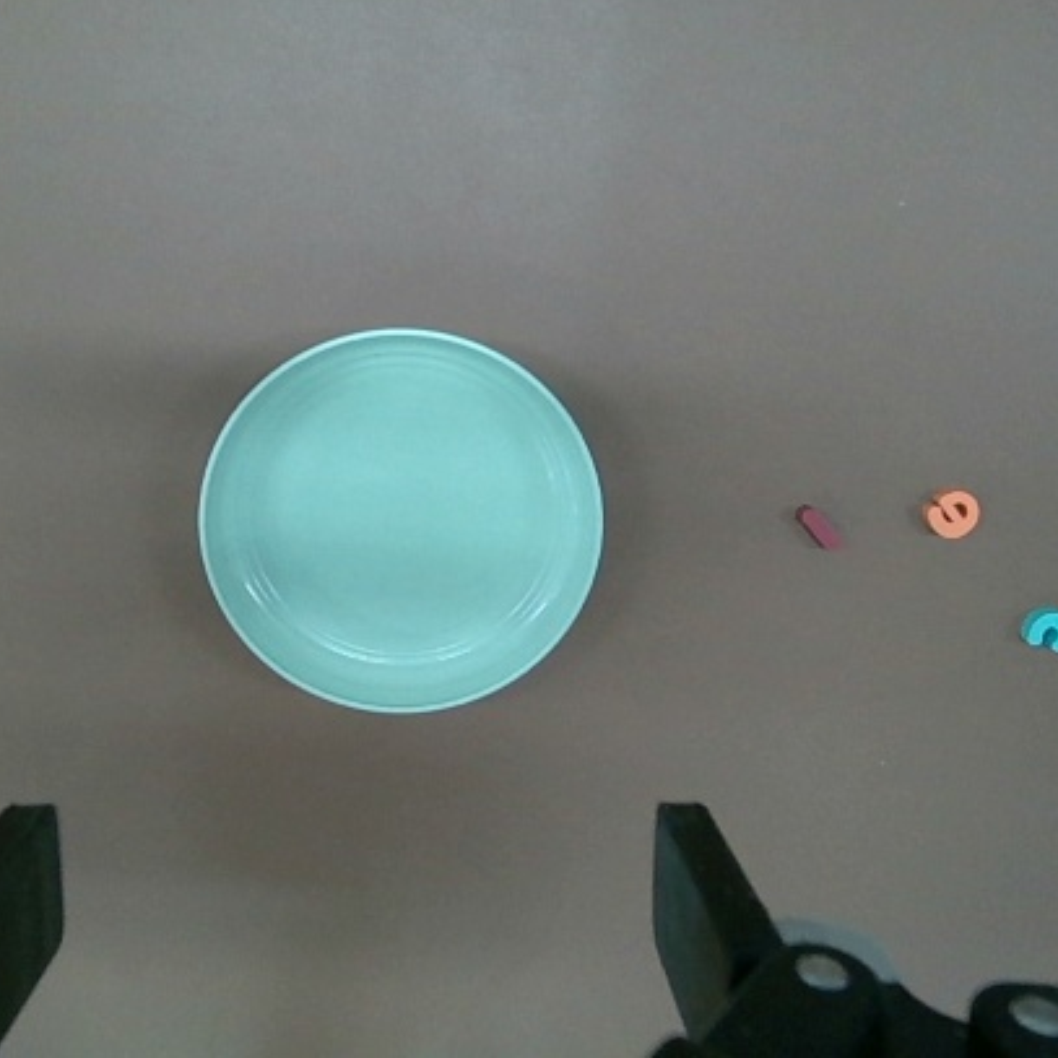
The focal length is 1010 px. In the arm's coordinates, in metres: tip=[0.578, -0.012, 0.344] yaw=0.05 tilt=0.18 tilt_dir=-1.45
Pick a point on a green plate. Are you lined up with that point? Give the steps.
Green plate: pixel (401, 518)
Spot straight below the gripper: (393, 387)
Error right in the picture ~ 0.003 m
Error up in the picture ~ -0.068 m
Picture right, in the arm's axes = (cos(yaw), sin(yaw)) = (cos(0.05), sin(0.05)) = (0.999, 0.050)
Picture up, in the arm's axes = (-sin(yaw), cos(yaw)) = (-0.050, 0.999)
Move = error right * picture right + error up * picture up = 0.003 * (0.999, 0.050) + (-0.068) * (-0.050, 0.999) = (0.006, -0.068) m
Target = tip + move = (0.578, -0.012) + (0.006, -0.068) = (0.584, -0.080) m
Distance to move = sqrt(0.006**2 + (-0.068)**2) = 0.068 m
Lined up (within 0.02 m)? 0.068 >= 0.02, so no
